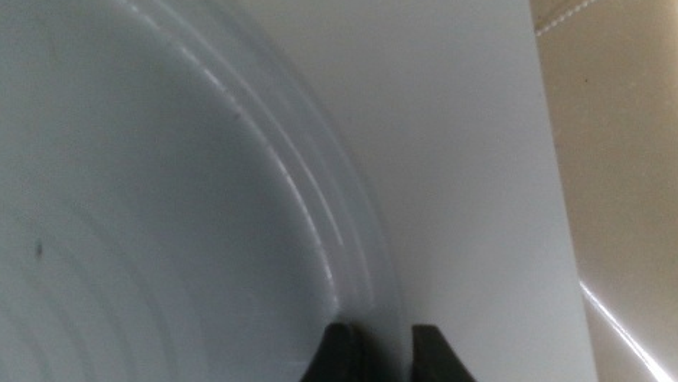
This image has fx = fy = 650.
[request] Tell me how far into the scene the point at (414, 255) sits, measured from the camera. Give it in centimeters.
[reply] 13 centimetres
[request] So how far away from us is the point at (48, 335) in this picture in centimeters?
[reply] 12 centimetres
[request] Quick one: depth of the point at (535, 333) in centimeters?
[reply] 14 centimetres
